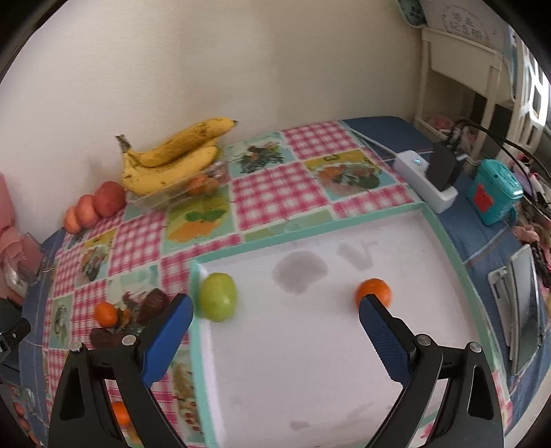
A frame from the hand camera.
What is the direct line distance between the spot at pixel (198,314) and the spot at pixel (287,99)? Give it in cm. Reply in plain English.
Answer:
approx 41.3 cm
Tell me how far into the scene the spot at pixel (218,147) sits, measured from the camera. Give it in cm. Reply in plain English.
Answer:
Estimated at 31.0 cm.
distance from the spot at pixel (218,147) to the spot at pixel (322,144)? Give it in cm. Reply in plain English.
Answer:
Straight line: 19.1 cm.
How much distance separates the camera from the spot at pixel (322,144)? Give it in cm. Reply in plain English.
Answer:
Roughly 36.5 cm from the viewpoint.
